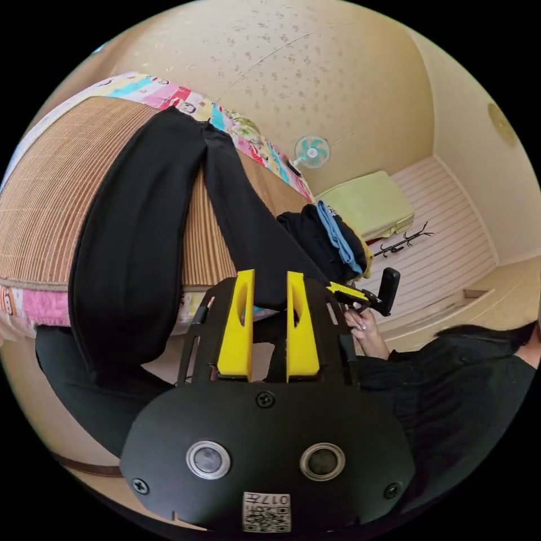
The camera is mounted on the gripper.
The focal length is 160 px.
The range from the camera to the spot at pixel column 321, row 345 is 72 millimetres.
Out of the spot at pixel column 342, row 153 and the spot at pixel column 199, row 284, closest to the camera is the spot at pixel column 199, row 284.
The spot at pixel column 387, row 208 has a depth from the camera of 1610 millimetres.
